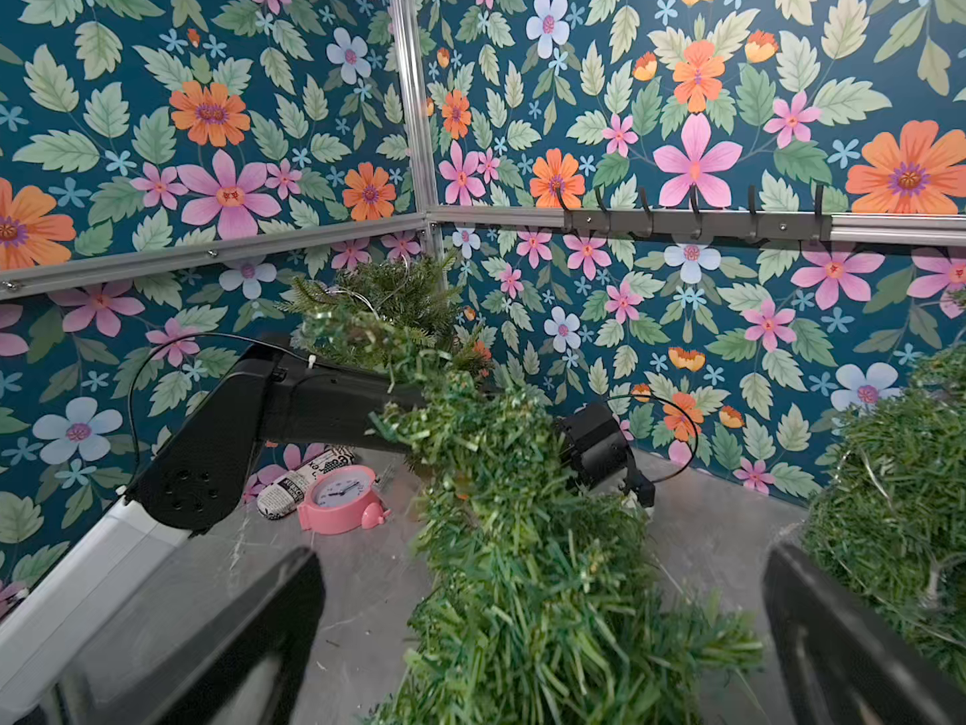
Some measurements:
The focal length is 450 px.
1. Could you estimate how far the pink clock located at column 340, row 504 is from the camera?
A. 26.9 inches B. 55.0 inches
A
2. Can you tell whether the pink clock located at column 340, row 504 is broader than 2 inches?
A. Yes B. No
A
